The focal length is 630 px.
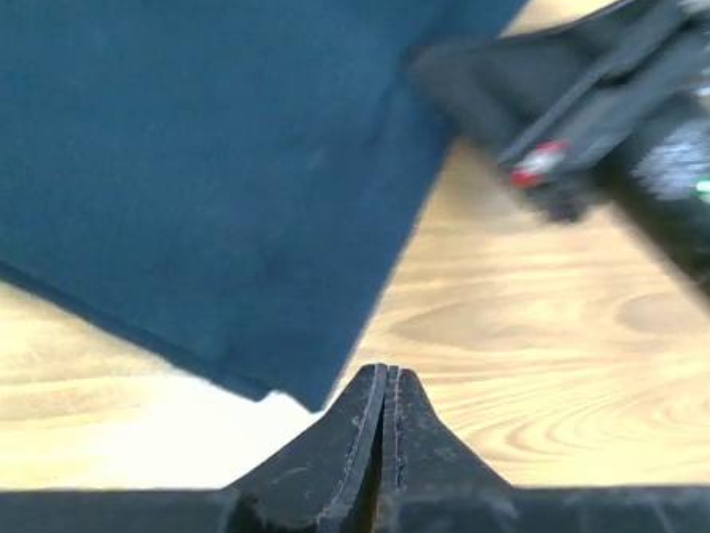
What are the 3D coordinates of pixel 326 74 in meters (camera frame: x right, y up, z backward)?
(-0.012, 0.084, -0.284)

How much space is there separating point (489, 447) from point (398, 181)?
0.507ft

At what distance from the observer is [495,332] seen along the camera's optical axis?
33.4 cm

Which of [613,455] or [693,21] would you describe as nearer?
[693,21]

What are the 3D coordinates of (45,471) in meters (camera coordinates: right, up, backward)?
(-0.117, -0.078, -0.241)

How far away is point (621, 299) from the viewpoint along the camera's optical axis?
378mm

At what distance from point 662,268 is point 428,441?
0.357 metres

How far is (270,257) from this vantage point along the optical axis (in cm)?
27.5

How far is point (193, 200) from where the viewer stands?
262mm

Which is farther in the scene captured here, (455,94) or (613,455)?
(613,455)

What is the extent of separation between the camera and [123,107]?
0.818ft

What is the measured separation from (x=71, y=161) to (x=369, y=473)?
0.200m

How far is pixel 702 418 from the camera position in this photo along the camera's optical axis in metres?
0.422

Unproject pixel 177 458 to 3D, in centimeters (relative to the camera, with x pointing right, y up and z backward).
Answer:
(-7.3, -8.0, -26.2)

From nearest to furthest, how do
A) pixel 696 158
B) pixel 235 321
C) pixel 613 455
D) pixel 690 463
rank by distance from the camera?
pixel 696 158, pixel 235 321, pixel 613 455, pixel 690 463

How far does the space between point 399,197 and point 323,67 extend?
6.7 cm

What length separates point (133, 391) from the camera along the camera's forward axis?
10.01 inches

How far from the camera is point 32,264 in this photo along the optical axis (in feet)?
0.778

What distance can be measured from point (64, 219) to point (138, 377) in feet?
0.217

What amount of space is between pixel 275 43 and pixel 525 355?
0.206m

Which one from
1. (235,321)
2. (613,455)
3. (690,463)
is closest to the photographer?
(235,321)

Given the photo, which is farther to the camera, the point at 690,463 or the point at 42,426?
the point at 690,463

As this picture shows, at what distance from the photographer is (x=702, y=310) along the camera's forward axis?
41.6cm
